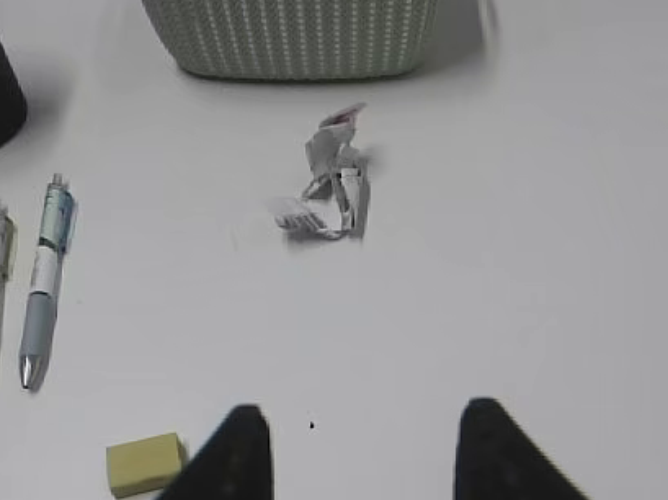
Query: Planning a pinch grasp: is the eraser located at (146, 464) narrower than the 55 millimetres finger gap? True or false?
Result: true
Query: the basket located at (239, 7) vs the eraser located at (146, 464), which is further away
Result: the basket
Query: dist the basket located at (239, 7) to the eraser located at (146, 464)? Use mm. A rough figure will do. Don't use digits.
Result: two hundred seventy-six millimetres
